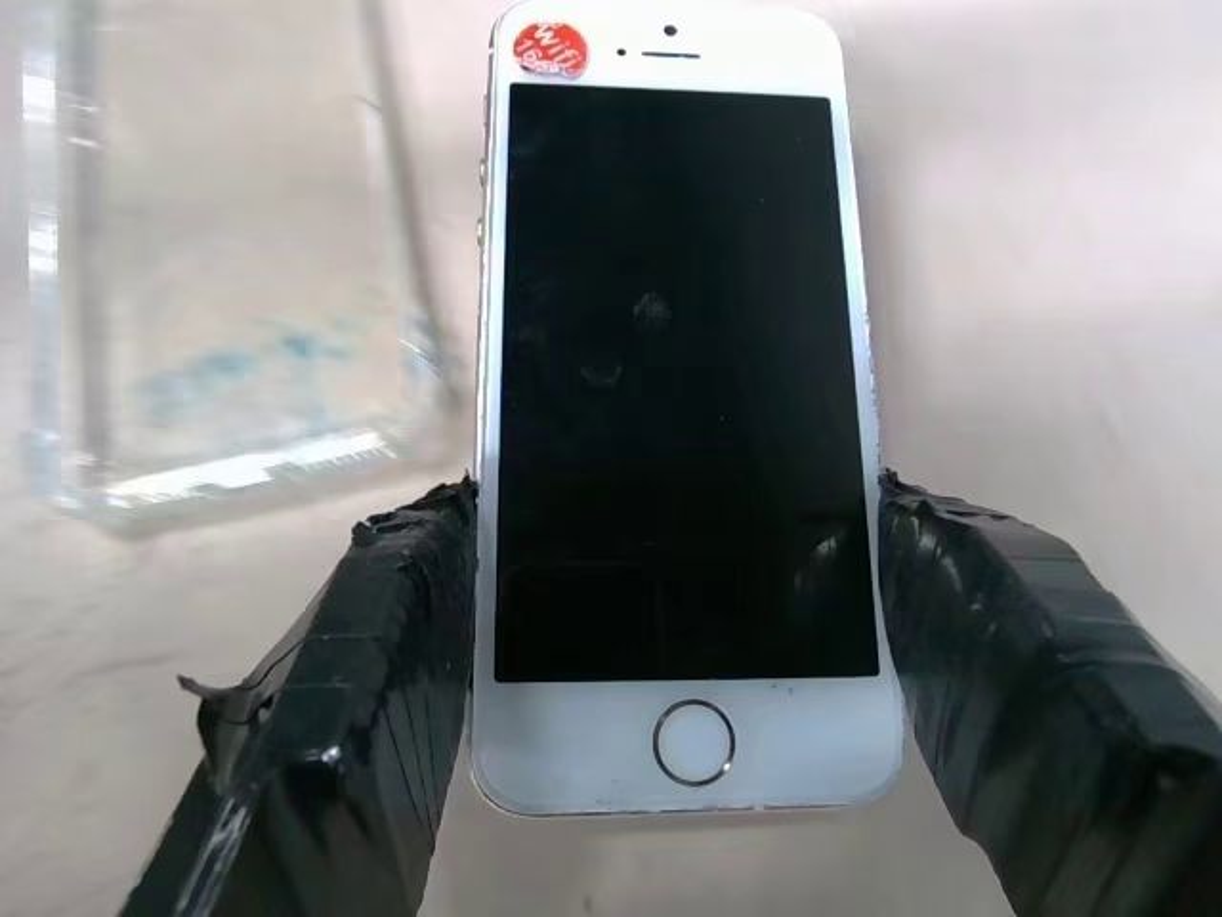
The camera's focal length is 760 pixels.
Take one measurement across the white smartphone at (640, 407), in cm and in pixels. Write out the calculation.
Physical size: about 5.4 cm
Edge pixels: (480, 407), (873, 407)
Apparent size = 873 - 480 = 393 px
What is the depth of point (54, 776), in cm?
10.0
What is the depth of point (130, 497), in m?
0.111
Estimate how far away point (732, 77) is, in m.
0.115
